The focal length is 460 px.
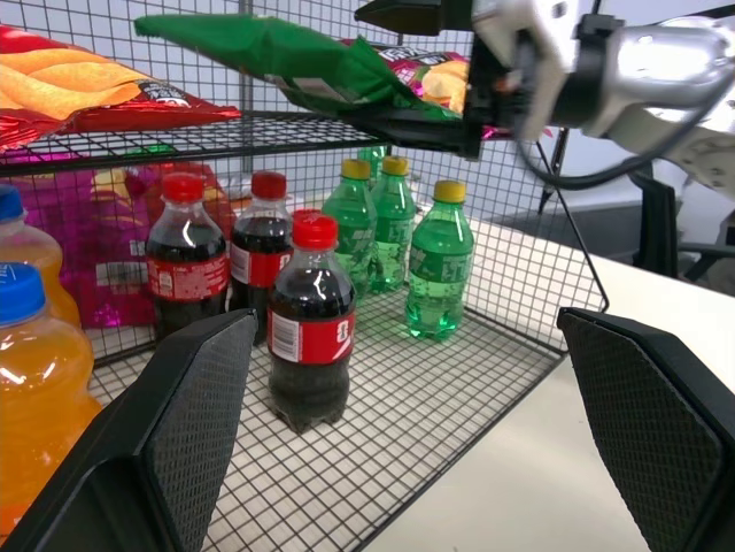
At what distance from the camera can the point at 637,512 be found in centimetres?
7.4

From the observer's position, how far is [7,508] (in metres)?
0.193

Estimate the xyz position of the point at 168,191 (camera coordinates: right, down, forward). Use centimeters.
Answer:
(-14.6, -6.5, 32.7)

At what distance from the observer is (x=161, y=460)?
0.195 feet

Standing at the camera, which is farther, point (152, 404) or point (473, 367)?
point (473, 367)

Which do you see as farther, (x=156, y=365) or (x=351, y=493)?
(x=351, y=493)

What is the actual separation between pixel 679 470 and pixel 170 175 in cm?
34.4

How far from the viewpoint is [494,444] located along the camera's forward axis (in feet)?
1.097

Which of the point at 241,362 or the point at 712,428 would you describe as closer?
the point at 712,428

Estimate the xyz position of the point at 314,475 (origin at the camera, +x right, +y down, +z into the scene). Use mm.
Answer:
(-36, 130, 297)

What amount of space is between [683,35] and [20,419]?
363 millimetres

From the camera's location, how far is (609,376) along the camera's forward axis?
0.271 feet

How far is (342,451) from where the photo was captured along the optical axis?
318 mm

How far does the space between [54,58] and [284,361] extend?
0.203 m

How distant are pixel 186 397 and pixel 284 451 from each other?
10.57 inches

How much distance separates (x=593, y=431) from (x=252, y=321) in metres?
0.075

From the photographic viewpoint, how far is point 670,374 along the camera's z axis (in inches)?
2.70

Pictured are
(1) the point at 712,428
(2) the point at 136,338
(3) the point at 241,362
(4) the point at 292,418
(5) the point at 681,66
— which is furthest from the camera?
(2) the point at 136,338

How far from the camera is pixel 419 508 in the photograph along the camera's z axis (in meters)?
0.280

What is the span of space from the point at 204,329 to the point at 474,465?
282mm

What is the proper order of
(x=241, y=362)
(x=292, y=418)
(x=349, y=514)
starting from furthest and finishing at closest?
(x=292, y=418)
(x=349, y=514)
(x=241, y=362)

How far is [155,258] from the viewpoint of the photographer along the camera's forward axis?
0.334m

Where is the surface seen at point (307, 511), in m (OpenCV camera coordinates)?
(-0.037, 0.141, 0.272)
